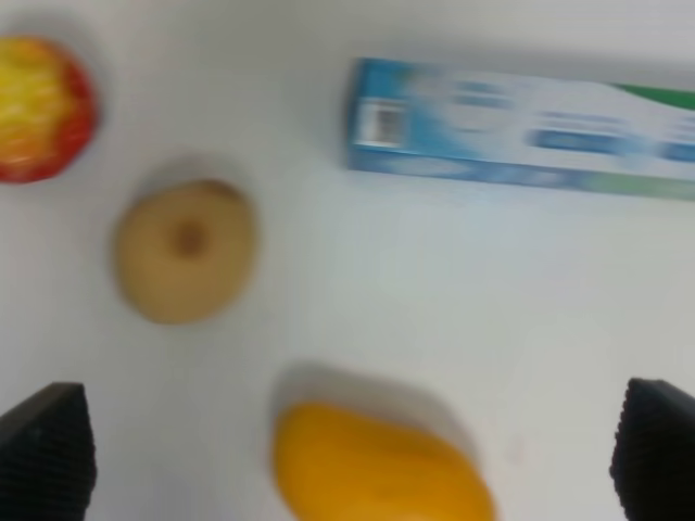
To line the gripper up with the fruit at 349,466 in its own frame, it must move 117 mm down.
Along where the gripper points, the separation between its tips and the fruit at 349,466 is 132 mm.
